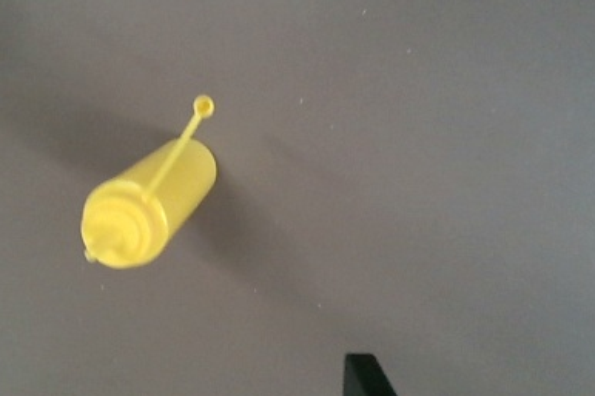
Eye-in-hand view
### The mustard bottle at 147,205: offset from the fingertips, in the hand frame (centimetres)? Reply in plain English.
Reaching the mustard bottle at 147,205 means the fingers travel 2.2 centimetres to the left, 1.4 centimetres up and 14.4 centimetres forward.

